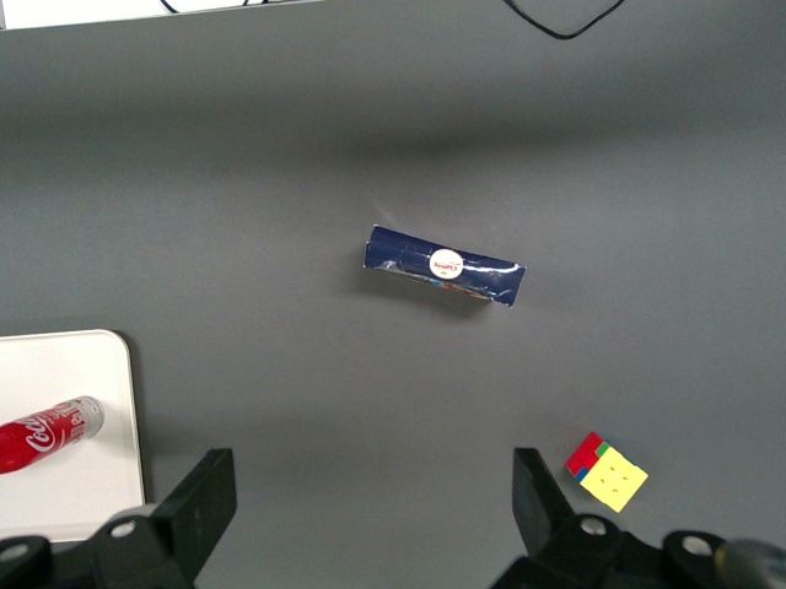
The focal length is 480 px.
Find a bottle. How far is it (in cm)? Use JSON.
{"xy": [43, 433], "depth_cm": 51.0}
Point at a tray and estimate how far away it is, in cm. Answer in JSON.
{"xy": [87, 492], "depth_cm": 60.6}
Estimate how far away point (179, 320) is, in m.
0.597
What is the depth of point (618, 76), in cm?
57.5
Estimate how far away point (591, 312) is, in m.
0.587
